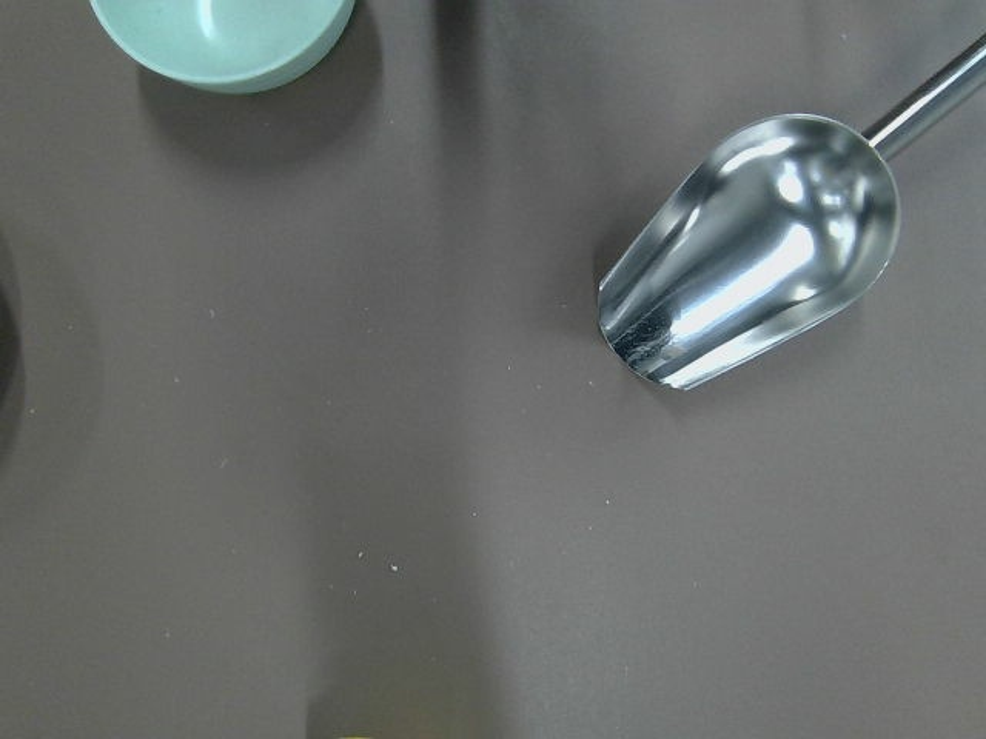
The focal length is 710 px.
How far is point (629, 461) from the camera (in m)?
0.377
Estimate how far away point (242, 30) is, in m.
0.383
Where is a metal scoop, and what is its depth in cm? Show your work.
Location: (754, 253)
Edges: (758, 121), (856, 298)
Span in the image = sqrt((856 - 758)^2 + (298 - 121)^2) = 202 px
Physical span ≈ 9.6 cm
Depth = focal length * physical span / span in the image = 710 * 9.6 / 202 = 33.7 cm
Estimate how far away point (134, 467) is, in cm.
38.9
